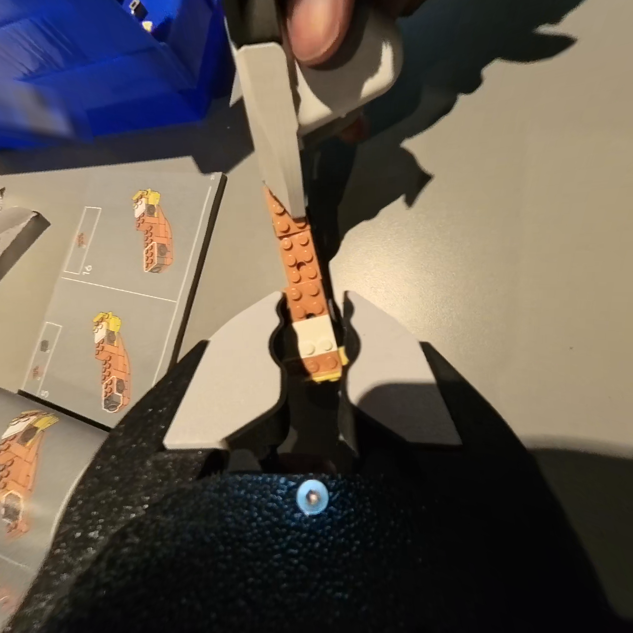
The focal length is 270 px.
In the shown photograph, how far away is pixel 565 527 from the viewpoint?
103 mm

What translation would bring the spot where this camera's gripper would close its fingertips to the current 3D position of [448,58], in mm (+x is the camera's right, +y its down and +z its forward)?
(78, -140, 12)

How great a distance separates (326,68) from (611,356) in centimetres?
16.1

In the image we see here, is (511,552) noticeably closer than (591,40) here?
Yes

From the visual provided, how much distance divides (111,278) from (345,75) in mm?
197

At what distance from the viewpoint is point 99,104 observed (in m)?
0.192

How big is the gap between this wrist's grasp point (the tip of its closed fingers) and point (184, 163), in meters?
0.152

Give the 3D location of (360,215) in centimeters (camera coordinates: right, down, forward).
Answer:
(2.5, -5.9, 15.4)

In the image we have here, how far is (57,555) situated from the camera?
45 millimetres

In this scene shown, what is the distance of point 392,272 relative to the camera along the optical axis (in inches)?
5.65

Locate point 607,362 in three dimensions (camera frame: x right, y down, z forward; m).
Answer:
(0.124, 0.020, 0.113)

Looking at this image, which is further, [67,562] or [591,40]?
[591,40]

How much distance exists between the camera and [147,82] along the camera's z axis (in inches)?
6.67

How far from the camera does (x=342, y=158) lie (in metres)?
0.163

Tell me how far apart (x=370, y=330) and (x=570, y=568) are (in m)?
0.069

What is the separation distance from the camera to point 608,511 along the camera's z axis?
0.344 ft

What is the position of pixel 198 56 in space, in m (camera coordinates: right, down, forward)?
(-0.074, -0.164, 0.167)

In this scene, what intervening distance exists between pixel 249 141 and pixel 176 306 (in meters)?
0.124

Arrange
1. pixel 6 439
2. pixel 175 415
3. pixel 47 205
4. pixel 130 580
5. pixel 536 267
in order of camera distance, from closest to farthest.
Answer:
pixel 130 580, pixel 175 415, pixel 536 267, pixel 6 439, pixel 47 205

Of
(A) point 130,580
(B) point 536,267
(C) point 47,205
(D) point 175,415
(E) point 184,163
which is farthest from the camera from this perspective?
(C) point 47,205

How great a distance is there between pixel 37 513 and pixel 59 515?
0.013 m

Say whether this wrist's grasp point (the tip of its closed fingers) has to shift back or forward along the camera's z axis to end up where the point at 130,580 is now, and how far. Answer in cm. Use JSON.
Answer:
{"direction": "back", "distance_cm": 10.3}

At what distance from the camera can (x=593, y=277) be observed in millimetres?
119

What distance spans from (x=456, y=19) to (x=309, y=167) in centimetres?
12.0

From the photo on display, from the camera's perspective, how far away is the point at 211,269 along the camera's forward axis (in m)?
0.176

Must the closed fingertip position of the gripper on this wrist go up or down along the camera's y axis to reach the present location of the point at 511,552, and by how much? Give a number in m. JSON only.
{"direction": "down", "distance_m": 0.049}

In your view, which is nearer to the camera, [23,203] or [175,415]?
[175,415]
